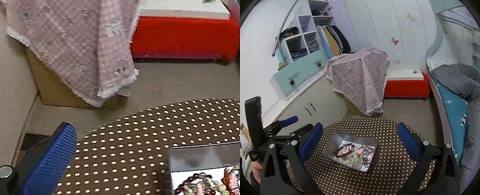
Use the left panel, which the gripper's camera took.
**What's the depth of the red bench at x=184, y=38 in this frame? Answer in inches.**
52.1 in

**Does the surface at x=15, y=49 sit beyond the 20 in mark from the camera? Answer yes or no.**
yes

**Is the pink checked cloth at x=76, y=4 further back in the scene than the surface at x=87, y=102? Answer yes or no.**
no

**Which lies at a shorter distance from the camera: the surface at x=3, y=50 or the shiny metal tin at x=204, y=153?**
the shiny metal tin at x=204, y=153

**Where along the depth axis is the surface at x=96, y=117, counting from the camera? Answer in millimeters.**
1233 mm

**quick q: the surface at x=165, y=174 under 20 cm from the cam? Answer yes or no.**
no

